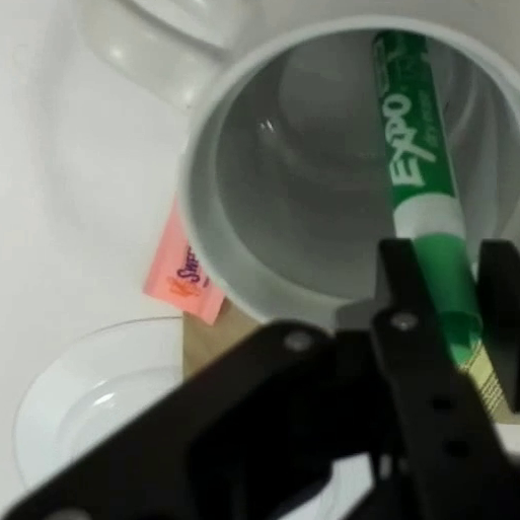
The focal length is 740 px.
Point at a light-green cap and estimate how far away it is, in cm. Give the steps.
Location: (448, 273)
Edges: (435, 233), (472, 352)
Apparent size = √((472 - 435)² + (352 - 233)²) = 125 px
True size ≈ 2.8 cm
Distance from the camera = focal length × true size / apparent size = 740 × 2.8 / 125 = 16.6 cm
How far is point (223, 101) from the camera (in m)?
0.17
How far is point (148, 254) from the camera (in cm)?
31.6
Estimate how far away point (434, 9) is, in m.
0.16
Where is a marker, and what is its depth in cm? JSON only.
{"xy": [423, 165], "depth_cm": 18.7}
